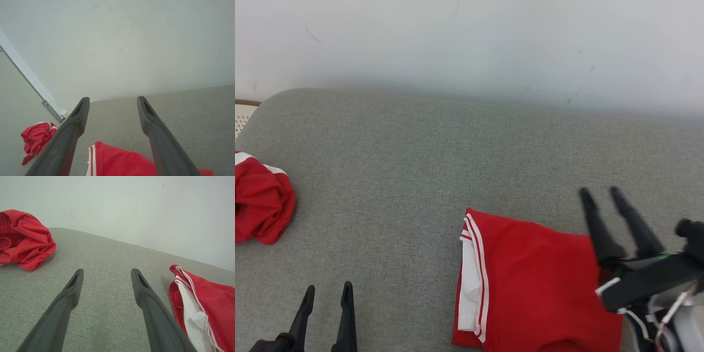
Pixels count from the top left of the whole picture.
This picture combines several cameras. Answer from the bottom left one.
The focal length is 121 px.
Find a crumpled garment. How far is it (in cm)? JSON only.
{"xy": [10, 239], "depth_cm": 23.5}
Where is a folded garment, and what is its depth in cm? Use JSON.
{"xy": [223, 302], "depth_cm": 19.9}
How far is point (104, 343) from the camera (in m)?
0.16
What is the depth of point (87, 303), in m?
0.20
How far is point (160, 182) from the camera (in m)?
0.49
